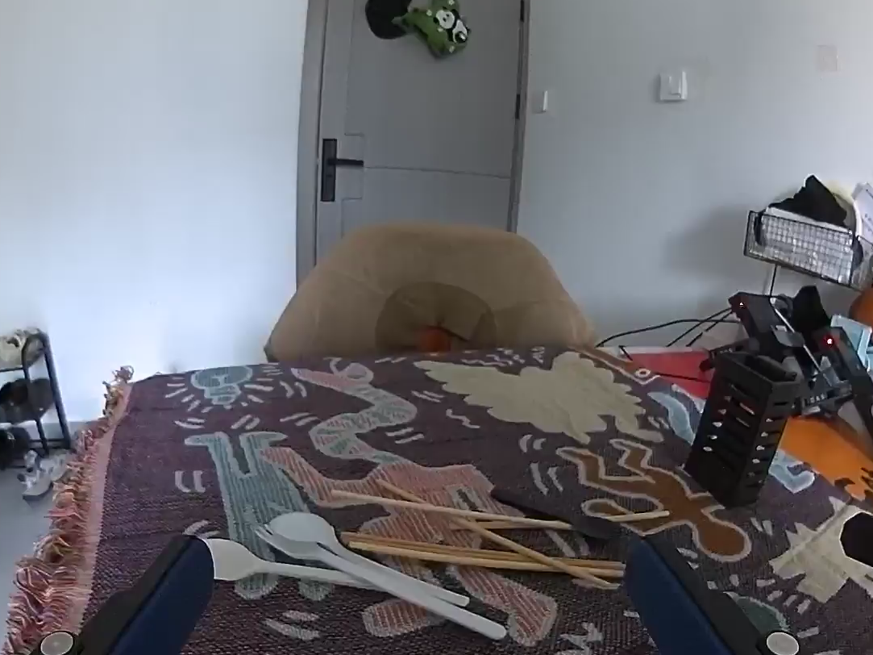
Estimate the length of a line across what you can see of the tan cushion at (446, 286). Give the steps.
True size ≈ 45.1 cm
Edges: (295, 294), (559, 281)
Size in pixels = √((559 - 295)² + (294 - 281)²) = 264 px
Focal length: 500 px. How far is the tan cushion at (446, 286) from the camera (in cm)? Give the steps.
Depth = focal length · true size / size in pixels = 500 · 45.1 / 264 = 85.4 cm
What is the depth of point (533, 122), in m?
1.63
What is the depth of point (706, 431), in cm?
38.9
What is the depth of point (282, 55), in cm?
134.5
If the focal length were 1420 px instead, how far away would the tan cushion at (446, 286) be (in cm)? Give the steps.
Depth = focal length · true size / size in pixels = 1420 · 45.1 / 264 = 242.6 cm
